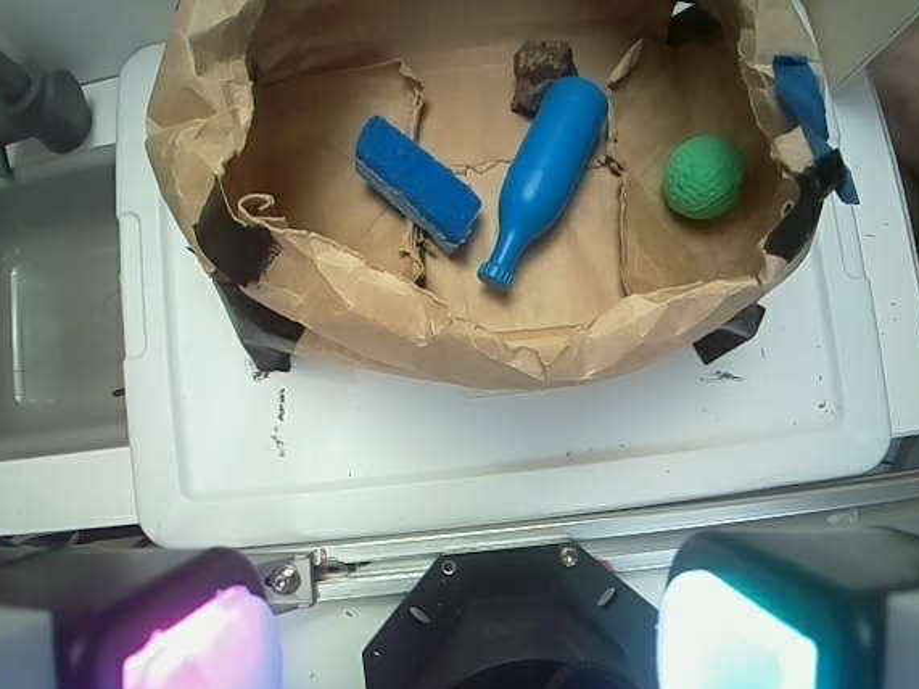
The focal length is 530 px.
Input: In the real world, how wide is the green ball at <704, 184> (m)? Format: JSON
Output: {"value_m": 0.036}
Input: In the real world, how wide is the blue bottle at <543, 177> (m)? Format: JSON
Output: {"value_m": 0.031}
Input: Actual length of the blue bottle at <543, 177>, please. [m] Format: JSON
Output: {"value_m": 0.113}
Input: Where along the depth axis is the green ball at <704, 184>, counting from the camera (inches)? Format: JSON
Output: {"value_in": 9.7}
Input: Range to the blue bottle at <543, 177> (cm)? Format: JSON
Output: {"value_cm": 25.2}
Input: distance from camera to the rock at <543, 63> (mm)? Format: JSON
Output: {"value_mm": 259}
